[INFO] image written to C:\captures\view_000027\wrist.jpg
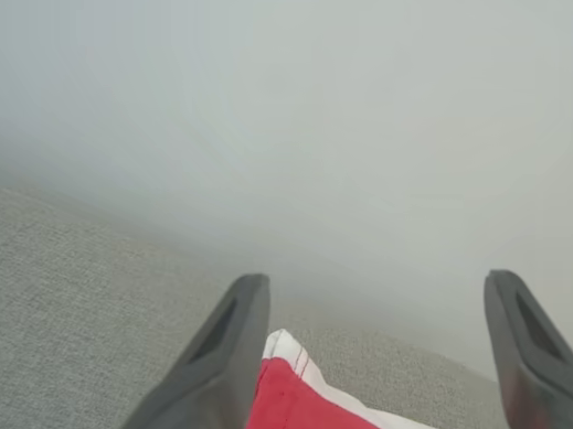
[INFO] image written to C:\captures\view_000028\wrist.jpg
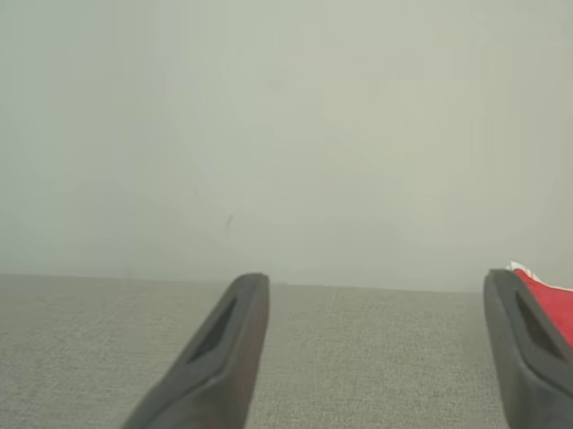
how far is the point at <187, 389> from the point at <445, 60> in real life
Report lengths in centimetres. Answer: Around 51.2 centimeters.
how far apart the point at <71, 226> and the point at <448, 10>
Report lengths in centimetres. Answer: Around 46.7 centimeters.
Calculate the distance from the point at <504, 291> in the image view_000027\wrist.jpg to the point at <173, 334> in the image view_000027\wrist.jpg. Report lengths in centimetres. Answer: Around 21.1 centimeters.
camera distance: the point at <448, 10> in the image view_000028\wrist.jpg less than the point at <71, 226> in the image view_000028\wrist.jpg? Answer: Yes.
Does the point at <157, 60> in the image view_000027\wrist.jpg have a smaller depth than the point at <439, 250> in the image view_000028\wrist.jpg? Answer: Yes.
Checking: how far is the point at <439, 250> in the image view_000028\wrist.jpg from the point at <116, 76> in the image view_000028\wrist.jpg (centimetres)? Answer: Around 37.9 centimeters.
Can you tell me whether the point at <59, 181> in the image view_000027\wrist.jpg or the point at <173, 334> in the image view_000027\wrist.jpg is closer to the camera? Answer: The point at <173, 334> in the image view_000027\wrist.jpg.
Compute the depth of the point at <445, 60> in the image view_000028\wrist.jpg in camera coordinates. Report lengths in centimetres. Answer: Around 52.9 centimeters.
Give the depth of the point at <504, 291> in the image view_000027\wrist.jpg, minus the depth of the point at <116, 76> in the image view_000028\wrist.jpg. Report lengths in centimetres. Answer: -50.9 centimeters.
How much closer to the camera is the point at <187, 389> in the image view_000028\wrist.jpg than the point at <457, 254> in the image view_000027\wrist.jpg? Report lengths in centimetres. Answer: 33.1 centimeters.
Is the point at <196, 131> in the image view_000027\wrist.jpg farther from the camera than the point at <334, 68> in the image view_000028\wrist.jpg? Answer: No.
